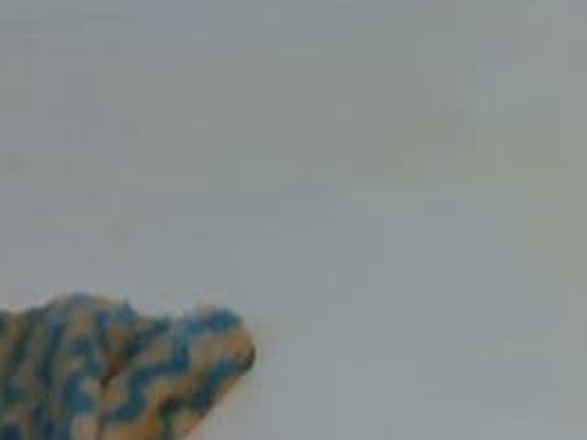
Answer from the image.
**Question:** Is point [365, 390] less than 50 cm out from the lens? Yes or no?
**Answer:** yes

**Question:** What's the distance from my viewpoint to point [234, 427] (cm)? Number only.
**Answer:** 27.6

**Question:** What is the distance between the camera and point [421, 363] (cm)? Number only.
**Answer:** 28.4

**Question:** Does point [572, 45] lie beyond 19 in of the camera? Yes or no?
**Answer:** no

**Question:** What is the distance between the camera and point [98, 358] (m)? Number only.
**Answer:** 0.269

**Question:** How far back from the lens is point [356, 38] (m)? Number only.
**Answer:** 0.385

